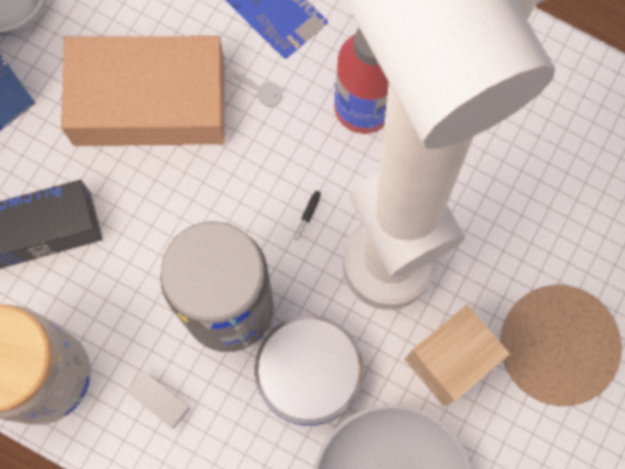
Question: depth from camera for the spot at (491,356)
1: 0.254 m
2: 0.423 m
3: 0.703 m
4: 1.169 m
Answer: 3

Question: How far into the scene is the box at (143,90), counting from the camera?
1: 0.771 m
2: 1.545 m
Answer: 1

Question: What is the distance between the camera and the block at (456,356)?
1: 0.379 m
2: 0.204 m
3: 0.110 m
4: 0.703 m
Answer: 4

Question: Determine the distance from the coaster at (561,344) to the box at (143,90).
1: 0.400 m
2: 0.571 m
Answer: 1

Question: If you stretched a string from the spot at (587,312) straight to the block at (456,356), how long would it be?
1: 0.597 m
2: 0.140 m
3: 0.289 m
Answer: 2

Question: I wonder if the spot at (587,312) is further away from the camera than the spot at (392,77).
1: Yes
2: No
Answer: 1

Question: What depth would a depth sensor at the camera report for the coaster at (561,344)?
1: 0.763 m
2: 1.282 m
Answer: 1

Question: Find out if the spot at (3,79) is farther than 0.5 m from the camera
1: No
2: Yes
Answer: 2

